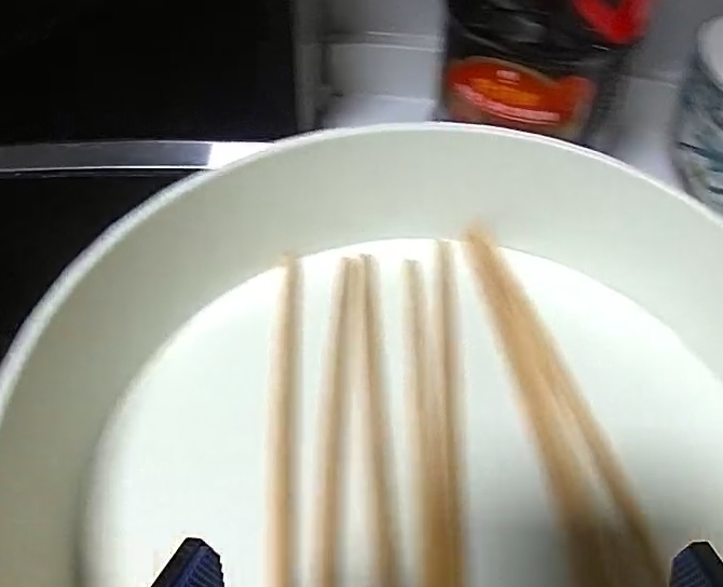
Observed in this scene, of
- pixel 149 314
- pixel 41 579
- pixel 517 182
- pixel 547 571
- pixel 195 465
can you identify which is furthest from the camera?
pixel 517 182

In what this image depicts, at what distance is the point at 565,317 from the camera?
270 mm

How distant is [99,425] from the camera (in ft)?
0.766

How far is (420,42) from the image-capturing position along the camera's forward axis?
1.304 feet

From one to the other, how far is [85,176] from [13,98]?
7.3cm

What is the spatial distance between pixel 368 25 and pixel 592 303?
23.8 cm

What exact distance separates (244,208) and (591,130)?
0.175m

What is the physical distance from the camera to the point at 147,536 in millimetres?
211

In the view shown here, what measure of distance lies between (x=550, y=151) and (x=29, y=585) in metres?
0.247

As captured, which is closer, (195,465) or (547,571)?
(547,571)

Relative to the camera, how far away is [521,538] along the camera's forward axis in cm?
20.8

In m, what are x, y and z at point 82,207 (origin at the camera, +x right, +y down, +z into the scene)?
(-0.163, -0.053, 0.361)

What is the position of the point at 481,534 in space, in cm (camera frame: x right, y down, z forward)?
(4.0, 8.1, 21.0)

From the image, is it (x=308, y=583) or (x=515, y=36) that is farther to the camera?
(x=515, y=36)

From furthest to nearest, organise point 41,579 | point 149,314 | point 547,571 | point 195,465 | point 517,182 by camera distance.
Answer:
point 517,182
point 149,314
point 195,465
point 547,571
point 41,579

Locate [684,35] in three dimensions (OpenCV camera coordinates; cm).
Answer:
(19.7, -17.0, 36.2)

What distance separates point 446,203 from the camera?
0.925ft

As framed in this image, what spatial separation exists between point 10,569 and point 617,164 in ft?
0.851

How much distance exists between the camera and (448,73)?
32.0 cm

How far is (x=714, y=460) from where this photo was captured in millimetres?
225

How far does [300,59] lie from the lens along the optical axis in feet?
1.096

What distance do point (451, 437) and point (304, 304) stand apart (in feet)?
0.274

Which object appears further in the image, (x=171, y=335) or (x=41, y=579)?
(x=171, y=335)
